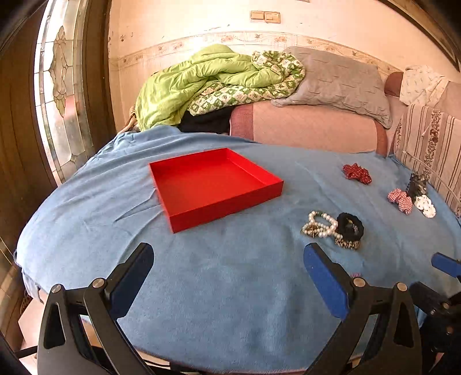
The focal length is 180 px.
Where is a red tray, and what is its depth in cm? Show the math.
Position in the image: (205, 186)
Endpoints: (159, 198), (259, 166)
Size in the image = √((259 − 159)² + (198 − 166)²) = 105 px
Real size ≈ 24.1 cm
Depth = focal length × real size / size in the image = 180 × 24.1 / 105 = 41.3 cm
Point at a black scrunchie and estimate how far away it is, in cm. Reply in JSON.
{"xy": [349, 226], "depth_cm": 25.1}
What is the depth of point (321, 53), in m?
0.597
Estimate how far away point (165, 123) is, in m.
0.711
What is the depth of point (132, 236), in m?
0.254
